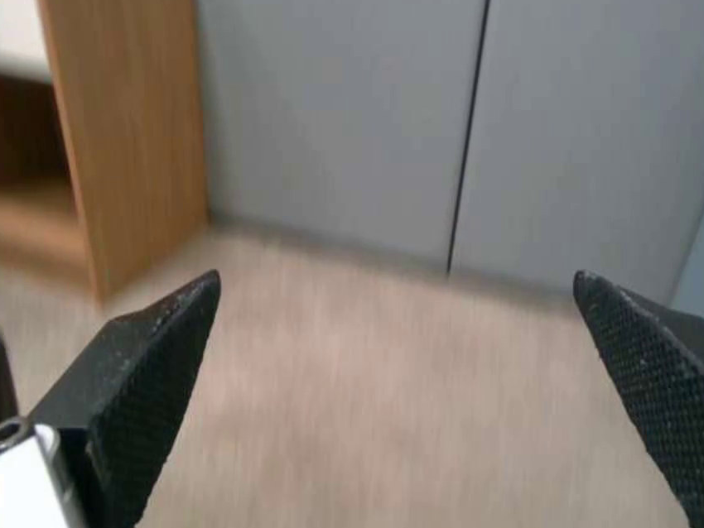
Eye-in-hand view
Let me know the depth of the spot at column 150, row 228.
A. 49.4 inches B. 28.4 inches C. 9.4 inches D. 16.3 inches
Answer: B.
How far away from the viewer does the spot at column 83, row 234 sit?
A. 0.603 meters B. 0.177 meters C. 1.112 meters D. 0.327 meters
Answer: A.
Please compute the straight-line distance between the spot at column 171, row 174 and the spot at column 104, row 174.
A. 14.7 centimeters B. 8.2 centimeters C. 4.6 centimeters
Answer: A.
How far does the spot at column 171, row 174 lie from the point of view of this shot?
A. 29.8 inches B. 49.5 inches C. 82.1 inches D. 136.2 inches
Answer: A.
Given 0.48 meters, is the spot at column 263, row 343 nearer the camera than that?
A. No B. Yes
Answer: A.
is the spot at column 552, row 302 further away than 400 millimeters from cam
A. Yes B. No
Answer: A.
